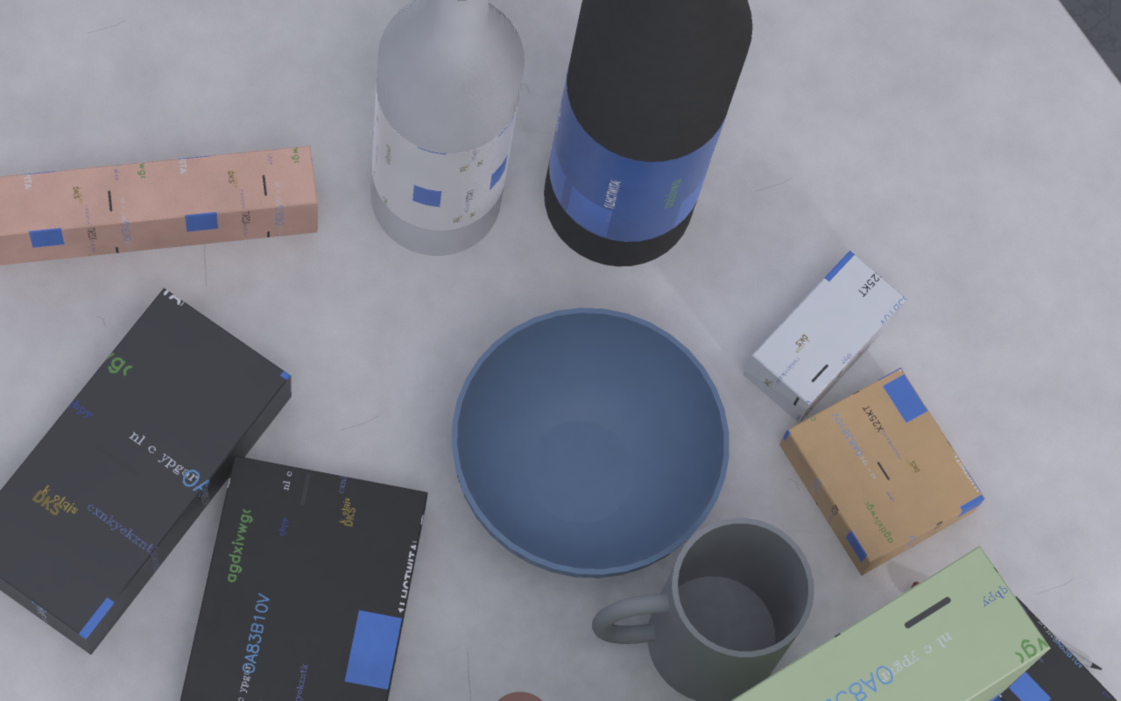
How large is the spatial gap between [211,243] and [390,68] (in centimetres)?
21.8

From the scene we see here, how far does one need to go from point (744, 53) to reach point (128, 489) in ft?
1.340

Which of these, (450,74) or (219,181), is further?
(219,181)

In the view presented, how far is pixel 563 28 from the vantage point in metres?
1.674

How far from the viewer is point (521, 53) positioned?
145.7 centimetres

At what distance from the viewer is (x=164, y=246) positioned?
1.604 m

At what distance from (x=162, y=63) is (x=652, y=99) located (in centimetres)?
36.8

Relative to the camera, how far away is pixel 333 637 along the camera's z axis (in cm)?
151.0

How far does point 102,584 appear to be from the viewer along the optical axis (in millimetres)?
1500

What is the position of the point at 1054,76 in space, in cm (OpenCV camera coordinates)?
(29.7, -16.4, 169.0)

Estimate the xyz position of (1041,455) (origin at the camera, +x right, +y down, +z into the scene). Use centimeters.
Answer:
(27.5, 6.0, 161.1)

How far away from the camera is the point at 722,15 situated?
139.0 cm

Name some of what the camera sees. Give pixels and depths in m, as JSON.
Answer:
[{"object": "box", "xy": [824, 336], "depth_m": 1.585}, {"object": "bowl", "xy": [589, 442], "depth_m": 1.586}]

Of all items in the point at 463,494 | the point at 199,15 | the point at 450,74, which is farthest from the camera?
the point at 199,15

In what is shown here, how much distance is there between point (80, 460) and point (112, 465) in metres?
0.018

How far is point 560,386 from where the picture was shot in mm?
1586

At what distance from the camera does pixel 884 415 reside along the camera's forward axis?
158.0 cm
